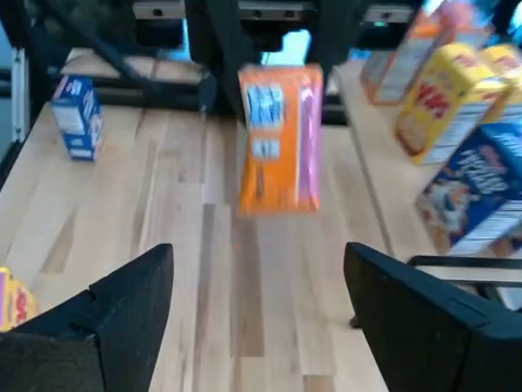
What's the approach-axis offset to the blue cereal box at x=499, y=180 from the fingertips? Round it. 0.19 meters
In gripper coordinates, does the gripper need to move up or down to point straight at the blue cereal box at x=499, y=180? Down
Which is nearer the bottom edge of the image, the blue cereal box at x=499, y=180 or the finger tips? The finger tips
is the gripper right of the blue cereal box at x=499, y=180 No
